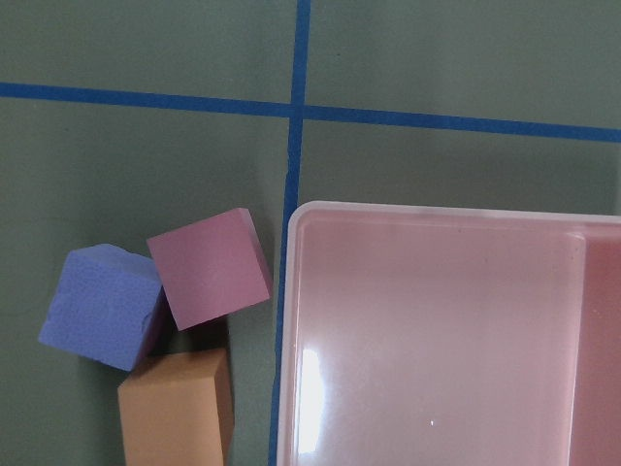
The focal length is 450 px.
**The spot at <155, 296> or the spot at <155, 228>, which one's closer? Return JSON.**
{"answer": "spot at <155, 296>"}

**How far is the spot at <377, 443> from where the picture was taken (metres)? Roughly is fine. Return JSON.**
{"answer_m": 0.35}

**For this image, determine the depth of the spot at <591, 162>. (in metres) Roughly is fine. Return JSON.**
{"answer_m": 0.35}

**From the camera's point of view, is the spot at <88, 32> more than 0.4 metres away? Return JSON.**
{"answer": false}

